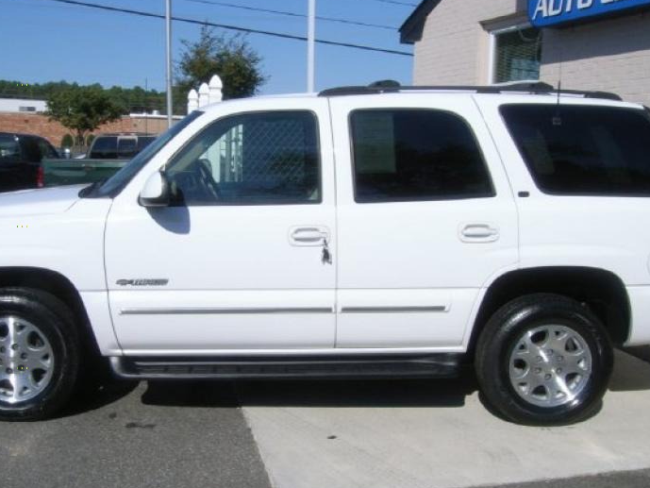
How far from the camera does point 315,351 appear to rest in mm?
4653

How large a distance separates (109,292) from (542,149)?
2.71m

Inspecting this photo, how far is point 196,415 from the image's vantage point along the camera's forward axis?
498 cm

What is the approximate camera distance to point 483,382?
189 inches

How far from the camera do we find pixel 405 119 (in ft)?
15.6

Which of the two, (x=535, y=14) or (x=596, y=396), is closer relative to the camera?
(x=596, y=396)

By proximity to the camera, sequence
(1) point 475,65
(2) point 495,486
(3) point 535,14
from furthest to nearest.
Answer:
(1) point 475,65 > (3) point 535,14 > (2) point 495,486

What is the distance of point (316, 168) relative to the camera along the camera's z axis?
15.2 ft

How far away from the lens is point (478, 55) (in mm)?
9890

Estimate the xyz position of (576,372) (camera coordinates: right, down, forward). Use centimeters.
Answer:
(155, 79, 486)

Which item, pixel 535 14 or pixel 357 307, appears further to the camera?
pixel 535 14

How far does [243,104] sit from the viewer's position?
4.73 metres

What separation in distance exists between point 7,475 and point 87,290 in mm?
1081

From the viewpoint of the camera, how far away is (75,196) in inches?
189

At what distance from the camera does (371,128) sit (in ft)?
15.5

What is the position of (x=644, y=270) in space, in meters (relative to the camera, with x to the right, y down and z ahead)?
(1.91, 0.16, 4.74)

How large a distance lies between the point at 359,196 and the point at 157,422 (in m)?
1.88

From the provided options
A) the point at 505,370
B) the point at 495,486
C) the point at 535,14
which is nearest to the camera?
the point at 495,486

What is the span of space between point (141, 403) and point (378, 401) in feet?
5.21

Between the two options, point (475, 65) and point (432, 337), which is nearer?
point (432, 337)

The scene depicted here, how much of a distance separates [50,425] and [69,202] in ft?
4.49

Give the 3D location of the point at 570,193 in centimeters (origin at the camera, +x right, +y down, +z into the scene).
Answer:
(147, -30, 474)

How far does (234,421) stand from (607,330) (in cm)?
241
